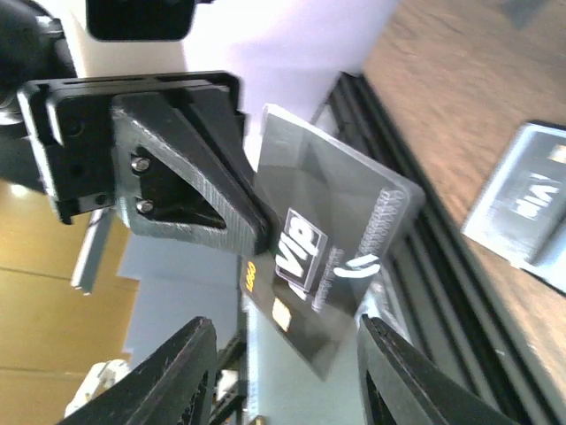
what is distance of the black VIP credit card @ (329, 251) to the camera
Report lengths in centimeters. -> 10.2 cm
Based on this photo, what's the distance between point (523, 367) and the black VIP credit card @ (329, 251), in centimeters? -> 22.9 cm
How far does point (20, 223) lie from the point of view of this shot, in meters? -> 3.445 m
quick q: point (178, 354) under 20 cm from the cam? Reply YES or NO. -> YES
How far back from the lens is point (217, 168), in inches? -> 5.0 in
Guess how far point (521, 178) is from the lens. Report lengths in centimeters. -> 25.3 cm
